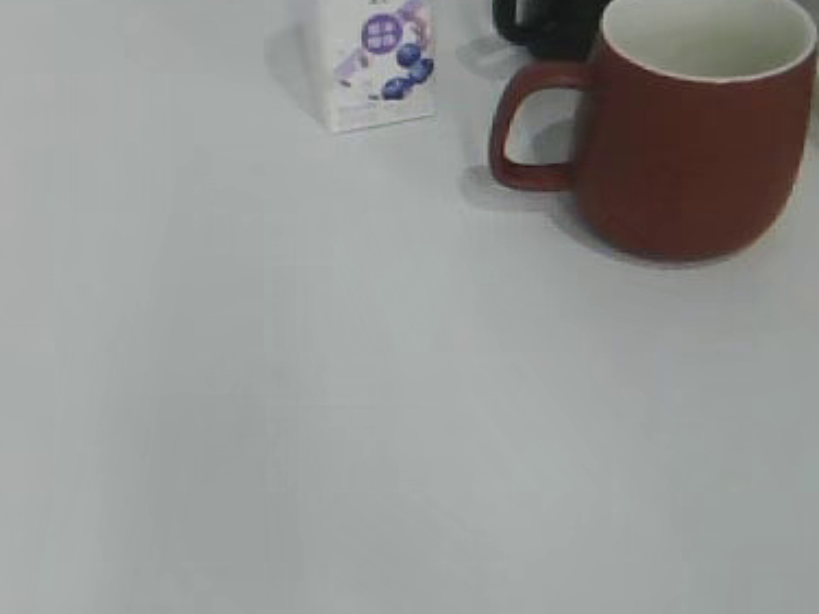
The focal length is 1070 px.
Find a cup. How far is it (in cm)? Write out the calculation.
Location: (689, 190)
Opposite edges: (523, 69), (802, 149)
Apparent span = sqrt((802 - 523)^2 + (149 - 69)^2) = 290 px
Real span: about 10.8 cm
Depth = focal length * real span / apparent span = 1070 * 10.8 / 290 = 39.8 cm
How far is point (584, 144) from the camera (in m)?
0.421
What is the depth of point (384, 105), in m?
0.507
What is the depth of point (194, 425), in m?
0.388
